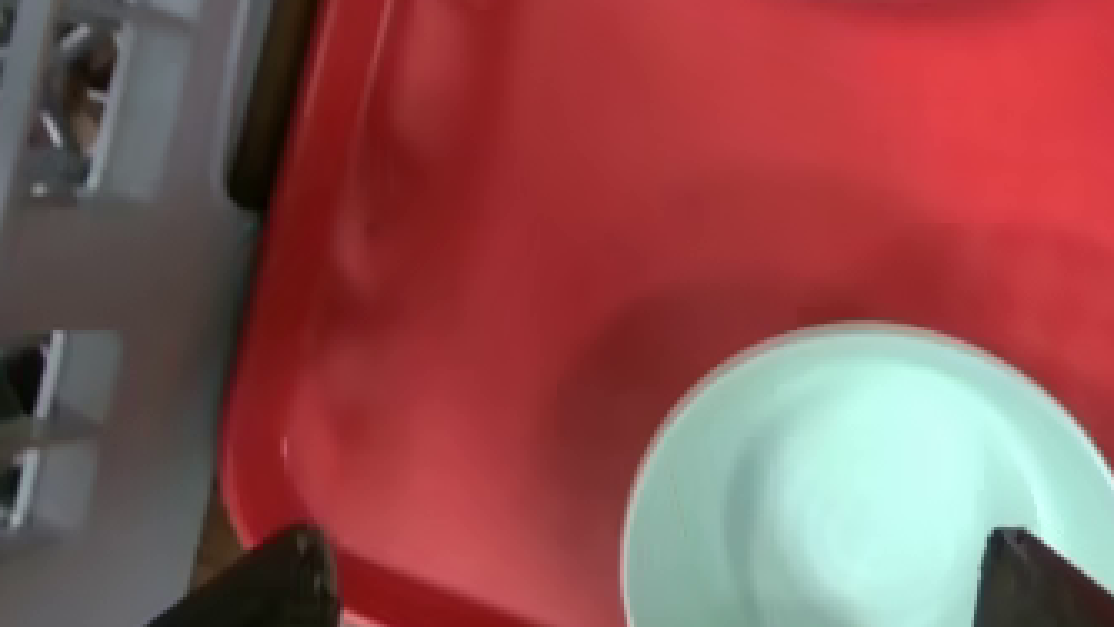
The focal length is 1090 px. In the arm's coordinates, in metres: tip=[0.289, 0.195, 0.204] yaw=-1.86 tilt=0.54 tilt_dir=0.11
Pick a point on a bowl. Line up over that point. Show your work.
Bowl: pixel (858, 448)
Where the gripper would land: (824, 360)
Offset right in the image ≈ 0.007 m
Offset up in the image ≈ -0.025 m
Image right, in the arm's axes = (cos(yaw), sin(yaw)) = (cos(-1.86), sin(-1.86)) = (-0.285, -0.958)
Image up, in the arm's axes = (-sin(yaw), cos(yaw)) = (0.958, -0.285)
Move = offset right × image right + offset up × image up = 0.007 × (-0.285, -0.958) + (-0.025) × (0.958, -0.285) = (-0.026, 0.000) m
Goal = tip + move = (0.289, 0.195) + (-0.026, 0.000) = (0.263, 0.195) m
Length of the move = √((-0.026)² + 0.000²) = 0.026 m
Lined up before the move (within 0.02 m)? 0.026 ≥ 0.02, so no
